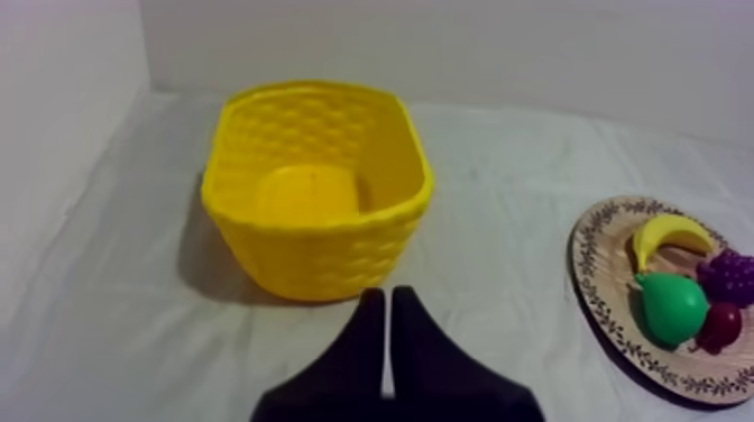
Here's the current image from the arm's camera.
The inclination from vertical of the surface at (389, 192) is 13 deg.
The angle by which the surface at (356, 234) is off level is 85 deg.
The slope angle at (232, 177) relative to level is 81 deg.
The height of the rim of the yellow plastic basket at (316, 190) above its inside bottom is 4.5in.
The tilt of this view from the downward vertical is 48 deg.
